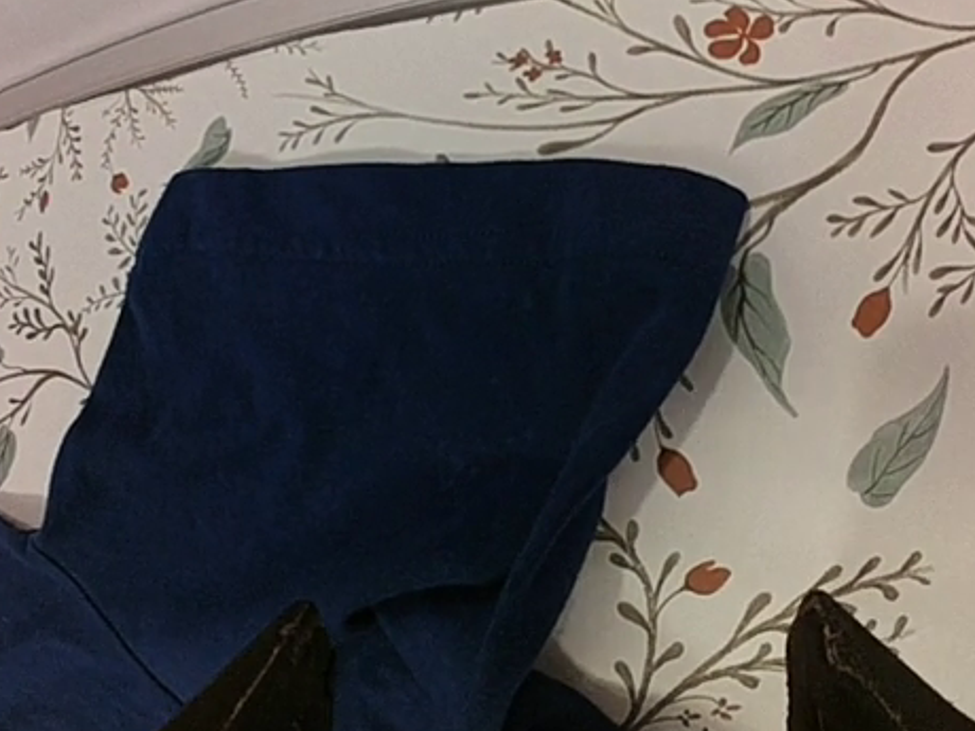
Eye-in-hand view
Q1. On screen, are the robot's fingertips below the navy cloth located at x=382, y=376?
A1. yes

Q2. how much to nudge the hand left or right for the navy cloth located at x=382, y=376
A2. left: 3.9 centimeters

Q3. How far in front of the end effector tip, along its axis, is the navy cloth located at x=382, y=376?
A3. 7.5 centimeters

